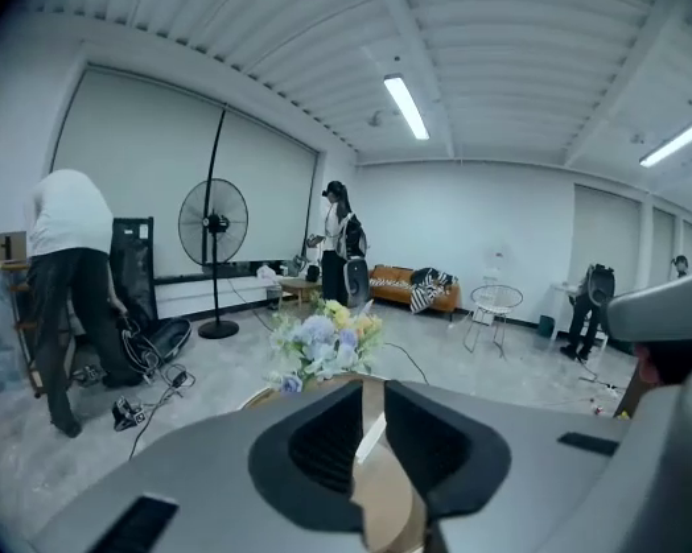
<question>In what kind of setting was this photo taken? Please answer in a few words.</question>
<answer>An indoor room with white walls</answer>
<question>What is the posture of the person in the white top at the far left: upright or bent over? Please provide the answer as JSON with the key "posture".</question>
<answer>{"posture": "bent over"}</answer>
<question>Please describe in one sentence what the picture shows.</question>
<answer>The picture shows a wide-angle view of a white-walled room in which several people are standing or bending over, with a large black pedestal fan, an orange-brown sofa, a bunch of pastel artificial-looking flowers, and the grey and black parts of a gripper in the foreground.</answer>
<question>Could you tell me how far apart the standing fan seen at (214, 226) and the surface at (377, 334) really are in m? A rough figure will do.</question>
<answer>Approx. 1.8 m.</answer>
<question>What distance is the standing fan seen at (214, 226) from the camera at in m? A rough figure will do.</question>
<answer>Approx. 1.6 m.</answer>
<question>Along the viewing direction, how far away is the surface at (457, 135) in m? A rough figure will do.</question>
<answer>Approx. 2.4 m.</answer>
